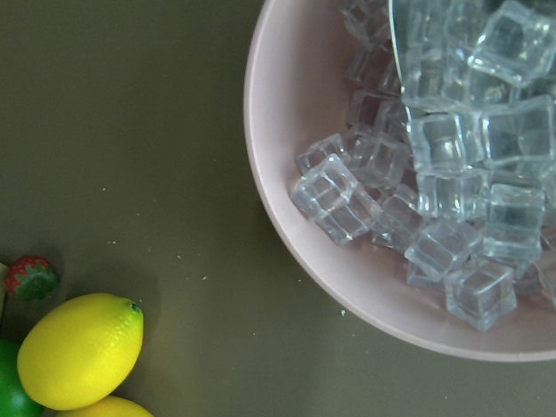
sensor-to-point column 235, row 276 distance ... 29 cm.
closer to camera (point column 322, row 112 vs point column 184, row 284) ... Point column 322, row 112.
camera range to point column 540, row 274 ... 19 cm.
